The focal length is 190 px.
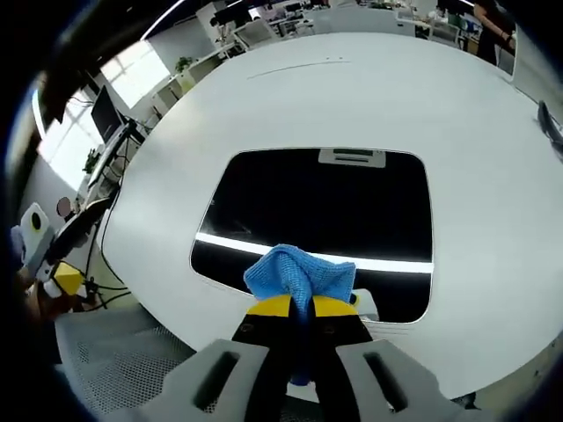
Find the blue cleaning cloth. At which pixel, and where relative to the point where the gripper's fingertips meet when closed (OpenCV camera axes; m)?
(299,272), offset (-0.006, -0.021, -0.022)

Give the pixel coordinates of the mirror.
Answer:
(317, 202)

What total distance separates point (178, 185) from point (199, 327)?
0.221 metres

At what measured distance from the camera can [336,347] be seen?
59 millimetres

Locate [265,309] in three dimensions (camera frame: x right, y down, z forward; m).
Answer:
(-0.014, 0.051, 0.089)

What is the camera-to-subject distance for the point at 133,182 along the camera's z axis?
1.209ft

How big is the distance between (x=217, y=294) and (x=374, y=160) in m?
0.201

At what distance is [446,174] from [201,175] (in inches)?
12.36

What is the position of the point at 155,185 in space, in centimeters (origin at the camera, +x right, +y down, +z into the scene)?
(-27.5, -5.9, 29.8)

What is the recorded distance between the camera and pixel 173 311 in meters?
0.160

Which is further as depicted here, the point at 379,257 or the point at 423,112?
the point at 423,112

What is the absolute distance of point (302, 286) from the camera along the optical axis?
10.1cm

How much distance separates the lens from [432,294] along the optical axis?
0.100 m

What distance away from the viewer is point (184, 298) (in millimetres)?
164

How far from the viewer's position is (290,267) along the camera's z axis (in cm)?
10.8

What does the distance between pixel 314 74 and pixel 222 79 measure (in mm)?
439

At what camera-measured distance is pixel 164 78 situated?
2.788 meters

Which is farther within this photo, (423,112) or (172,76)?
(172,76)

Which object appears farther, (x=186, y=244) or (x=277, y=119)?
(x=277, y=119)
